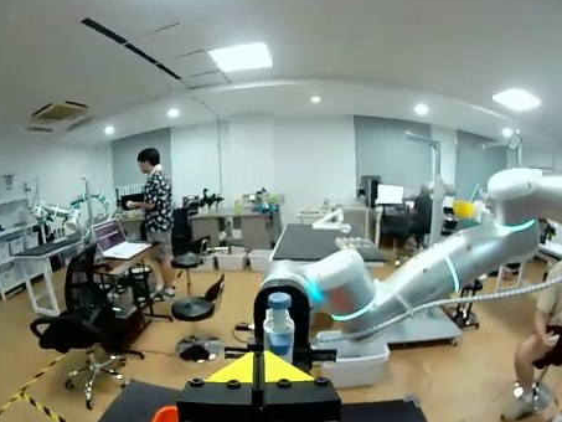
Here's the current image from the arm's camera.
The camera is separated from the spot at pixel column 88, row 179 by 2.24 meters.
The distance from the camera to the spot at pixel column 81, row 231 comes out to 2.01 meters.
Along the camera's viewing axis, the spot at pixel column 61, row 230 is 2.45 meters out.
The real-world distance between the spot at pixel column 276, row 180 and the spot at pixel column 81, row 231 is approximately 3.56 meters.
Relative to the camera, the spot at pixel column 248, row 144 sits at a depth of 4.74 meters.
